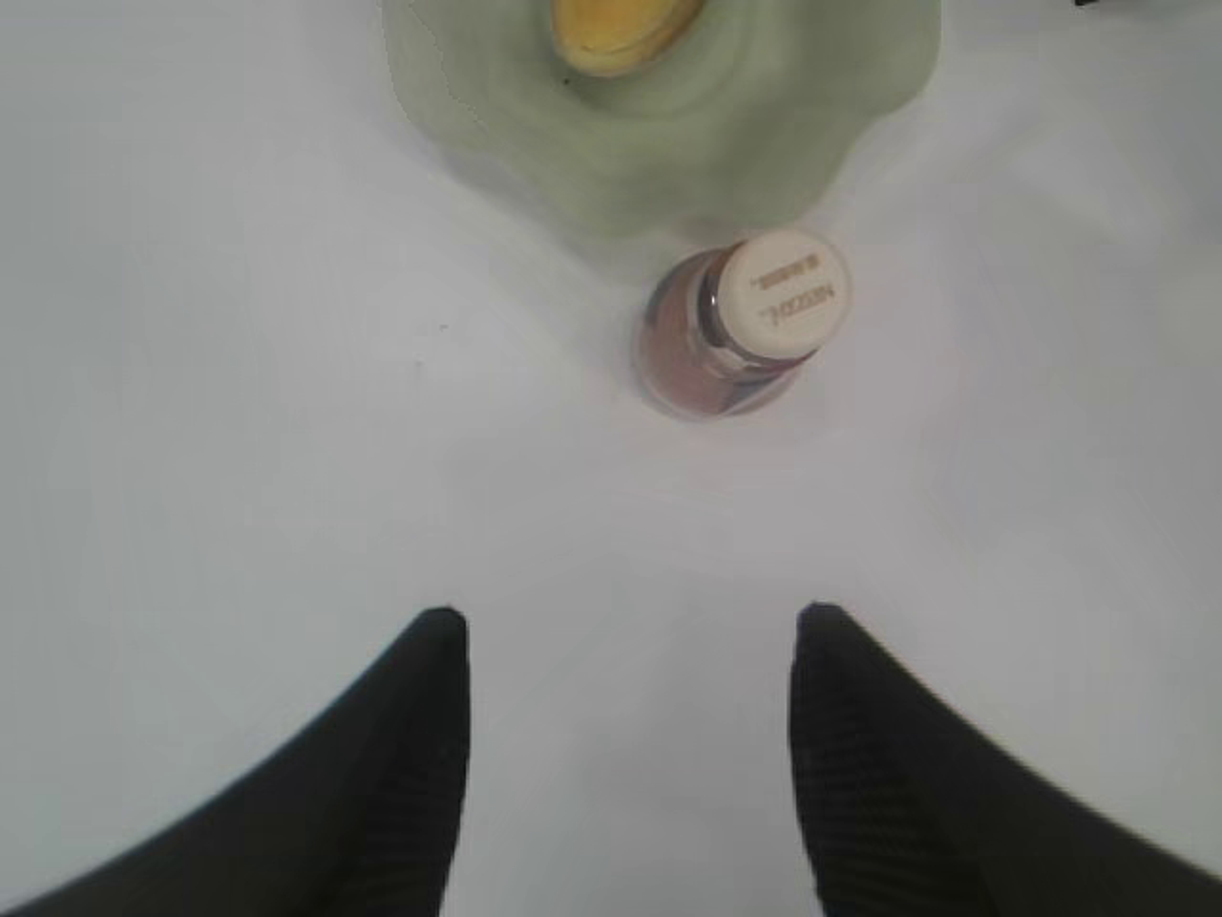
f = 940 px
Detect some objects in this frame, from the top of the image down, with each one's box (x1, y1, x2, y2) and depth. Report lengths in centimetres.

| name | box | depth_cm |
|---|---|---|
| green scalloped plate | [386, 0, 941, 235] | 39.3 |
| jar with white lid | [636, 229, 852, 418] | 24.3 |

